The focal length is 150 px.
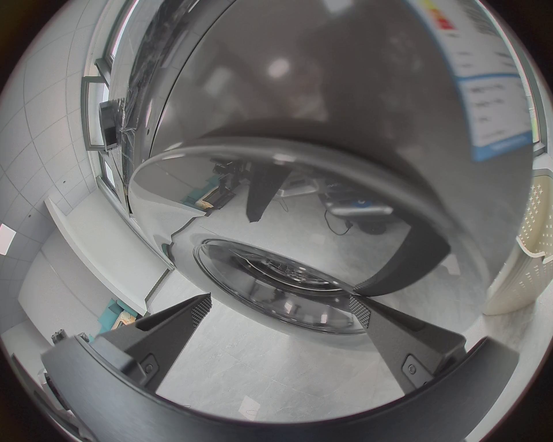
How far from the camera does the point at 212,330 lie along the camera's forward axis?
0.855 meters

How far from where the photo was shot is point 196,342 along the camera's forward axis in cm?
83.4

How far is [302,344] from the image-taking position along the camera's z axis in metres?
0.516

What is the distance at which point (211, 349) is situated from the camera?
72.0cm

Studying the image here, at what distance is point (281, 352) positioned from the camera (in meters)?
0.530

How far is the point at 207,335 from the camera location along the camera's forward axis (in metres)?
0.841

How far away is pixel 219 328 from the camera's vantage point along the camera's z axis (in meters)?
0.845
